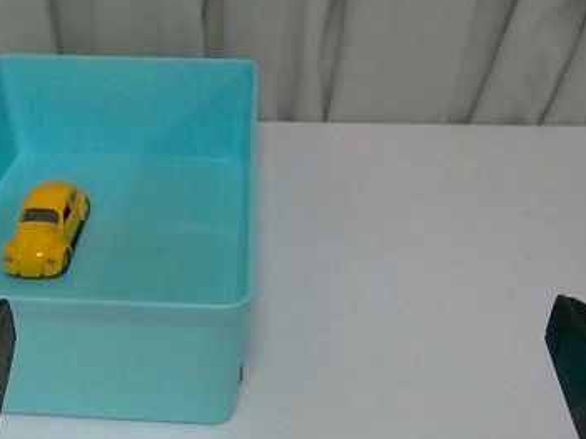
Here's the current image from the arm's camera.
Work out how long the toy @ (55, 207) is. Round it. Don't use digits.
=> eight centimetres
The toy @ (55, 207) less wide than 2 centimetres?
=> no
